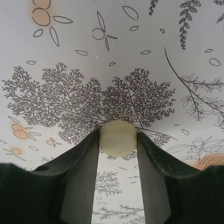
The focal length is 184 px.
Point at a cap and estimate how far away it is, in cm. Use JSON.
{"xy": [118, 138], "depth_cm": 13.6}
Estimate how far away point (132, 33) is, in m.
0.10
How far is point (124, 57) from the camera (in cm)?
11.2
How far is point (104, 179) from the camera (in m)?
0.19
